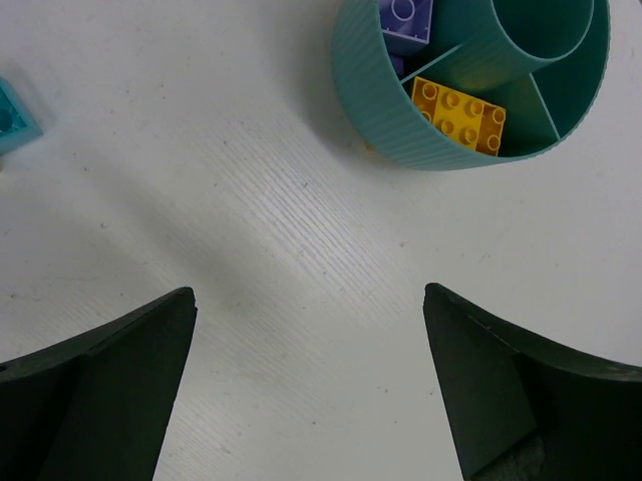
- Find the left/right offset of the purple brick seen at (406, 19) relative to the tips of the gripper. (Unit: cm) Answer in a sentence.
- To line the gripper up with the purple brick seen at (406, 19), it needs to move 4.9 centimetres to the right.
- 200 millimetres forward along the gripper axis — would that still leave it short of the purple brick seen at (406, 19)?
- no
